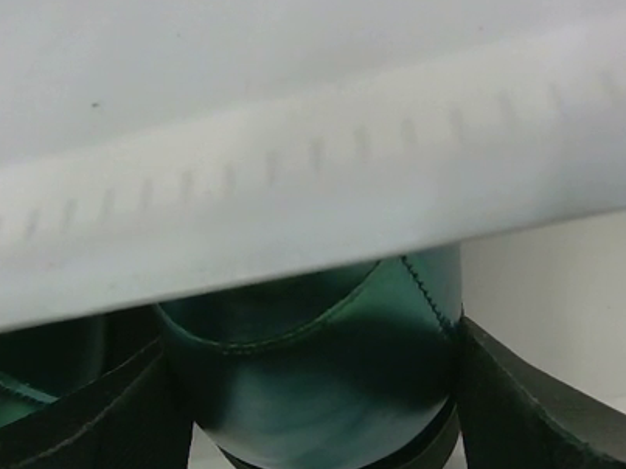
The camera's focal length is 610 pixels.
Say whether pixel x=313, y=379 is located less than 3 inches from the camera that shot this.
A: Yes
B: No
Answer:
B
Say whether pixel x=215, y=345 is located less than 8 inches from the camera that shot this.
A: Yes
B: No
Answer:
A
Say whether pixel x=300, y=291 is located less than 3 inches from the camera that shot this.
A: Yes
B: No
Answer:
B
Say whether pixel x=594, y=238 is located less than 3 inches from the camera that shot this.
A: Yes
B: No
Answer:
B
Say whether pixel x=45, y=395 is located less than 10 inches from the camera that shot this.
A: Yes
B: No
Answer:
A
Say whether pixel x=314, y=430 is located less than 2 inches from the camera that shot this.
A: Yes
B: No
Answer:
B
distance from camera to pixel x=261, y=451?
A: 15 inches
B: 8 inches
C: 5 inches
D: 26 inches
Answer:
C
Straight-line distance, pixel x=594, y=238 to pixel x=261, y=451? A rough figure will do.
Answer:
5 inches
